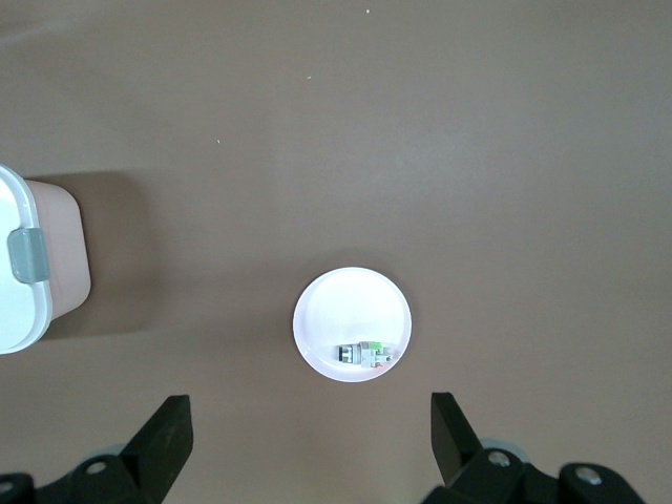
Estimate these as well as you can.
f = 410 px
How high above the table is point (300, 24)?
0.0 centimetres
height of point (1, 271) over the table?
15.5 centimetres
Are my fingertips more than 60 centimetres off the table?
no
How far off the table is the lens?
63.2 centimetres
